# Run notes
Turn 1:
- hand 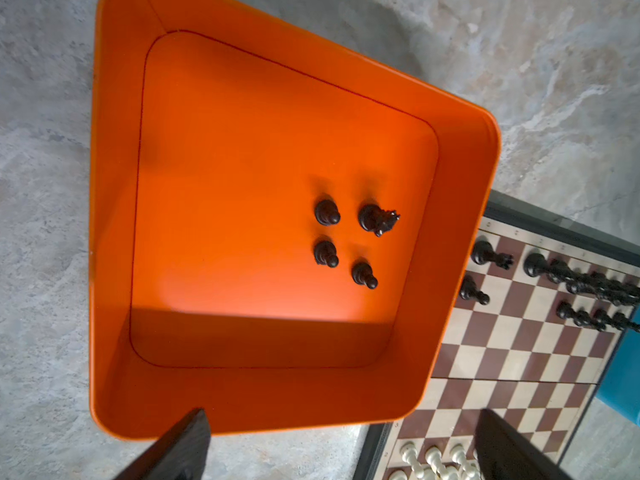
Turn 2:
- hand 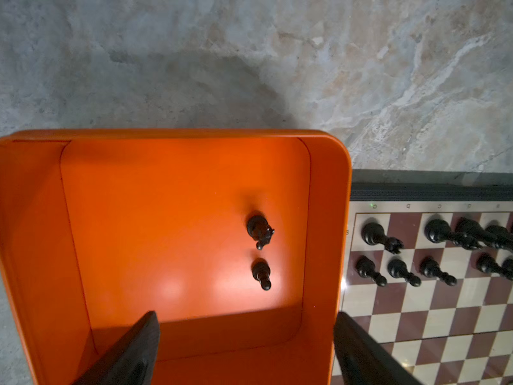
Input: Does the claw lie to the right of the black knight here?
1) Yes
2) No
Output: 2
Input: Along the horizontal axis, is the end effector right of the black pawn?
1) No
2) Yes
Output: 1
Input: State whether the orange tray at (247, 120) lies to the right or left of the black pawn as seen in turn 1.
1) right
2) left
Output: 2
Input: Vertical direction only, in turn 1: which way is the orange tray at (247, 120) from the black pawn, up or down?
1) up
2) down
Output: 1
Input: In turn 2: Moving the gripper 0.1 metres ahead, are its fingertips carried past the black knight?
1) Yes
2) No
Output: 1
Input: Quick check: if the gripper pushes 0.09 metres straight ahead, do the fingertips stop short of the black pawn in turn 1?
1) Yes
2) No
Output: 1
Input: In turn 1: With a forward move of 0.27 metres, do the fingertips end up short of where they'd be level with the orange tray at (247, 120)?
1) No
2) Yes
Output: 1
